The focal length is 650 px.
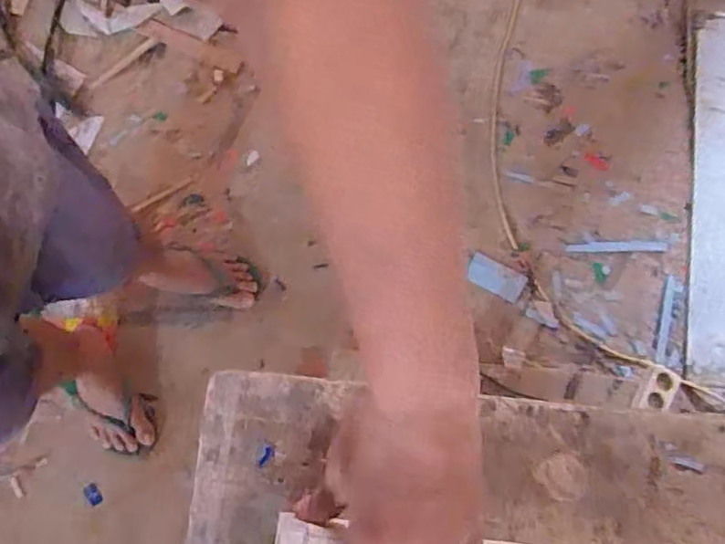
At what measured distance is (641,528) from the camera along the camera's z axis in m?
0.45

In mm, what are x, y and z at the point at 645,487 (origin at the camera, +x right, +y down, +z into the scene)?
(197, 150, 453)

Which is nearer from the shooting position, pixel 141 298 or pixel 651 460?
pixel 651 460

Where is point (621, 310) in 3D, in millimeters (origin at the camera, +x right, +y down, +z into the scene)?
(516, 77, 1295)

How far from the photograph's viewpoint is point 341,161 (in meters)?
1.38

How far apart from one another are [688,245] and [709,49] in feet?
1.34

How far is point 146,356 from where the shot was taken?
4.066 feet

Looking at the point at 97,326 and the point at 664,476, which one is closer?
the point at 664,476

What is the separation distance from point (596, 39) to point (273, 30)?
2.236 ft

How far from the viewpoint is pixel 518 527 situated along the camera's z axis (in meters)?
0.45

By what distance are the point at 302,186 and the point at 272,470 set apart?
952 mm

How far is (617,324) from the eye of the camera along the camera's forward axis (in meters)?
1.29

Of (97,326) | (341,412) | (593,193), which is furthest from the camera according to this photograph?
(593,193)

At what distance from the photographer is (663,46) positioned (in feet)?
4.44

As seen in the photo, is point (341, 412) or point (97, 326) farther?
point (97, 326)

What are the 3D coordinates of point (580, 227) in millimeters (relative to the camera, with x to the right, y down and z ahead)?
(445, -90, 1328)

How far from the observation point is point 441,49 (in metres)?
1.39

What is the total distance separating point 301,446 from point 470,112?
1.07m

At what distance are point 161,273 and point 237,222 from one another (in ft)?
0.59

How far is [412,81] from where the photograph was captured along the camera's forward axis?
1391mm

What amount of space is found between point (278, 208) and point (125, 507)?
638 mm

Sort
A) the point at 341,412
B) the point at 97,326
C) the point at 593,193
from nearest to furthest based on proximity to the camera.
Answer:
the point at 341,412, the point at 97,326, the point at 593,193

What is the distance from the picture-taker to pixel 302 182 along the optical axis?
134.0 centimetres
